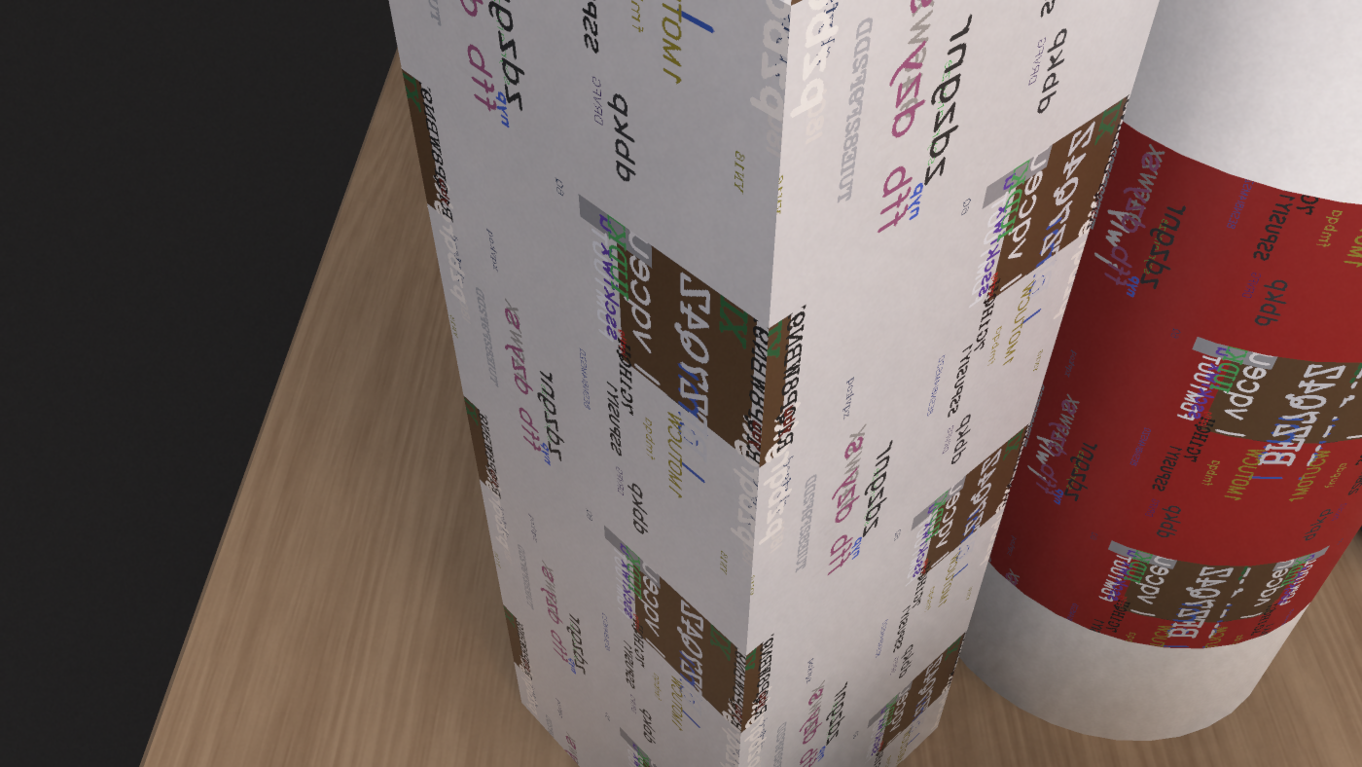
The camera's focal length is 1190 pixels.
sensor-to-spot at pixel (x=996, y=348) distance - 18 centimetres
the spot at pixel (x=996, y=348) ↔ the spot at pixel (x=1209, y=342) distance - 4 centimetres
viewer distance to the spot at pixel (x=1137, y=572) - 24 centimetres
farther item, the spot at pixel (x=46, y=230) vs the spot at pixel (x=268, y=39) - the spot at pixel (x=268, y=39)
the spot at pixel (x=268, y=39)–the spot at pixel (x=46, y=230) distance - 47 centimetres
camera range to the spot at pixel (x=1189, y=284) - 19 centimetres
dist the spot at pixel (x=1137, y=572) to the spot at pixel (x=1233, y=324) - 7 centimetres
